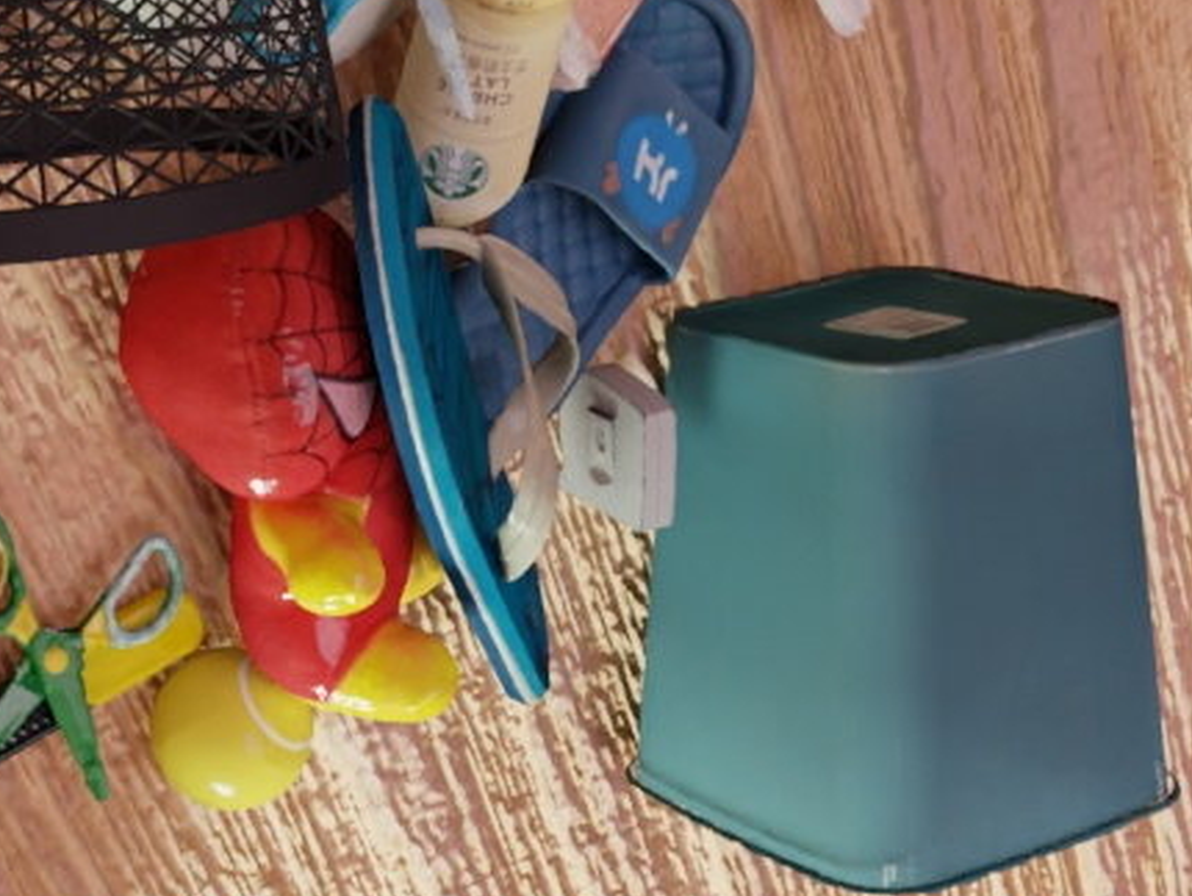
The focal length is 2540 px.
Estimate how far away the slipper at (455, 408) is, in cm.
96.5
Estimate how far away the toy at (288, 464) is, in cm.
96.0
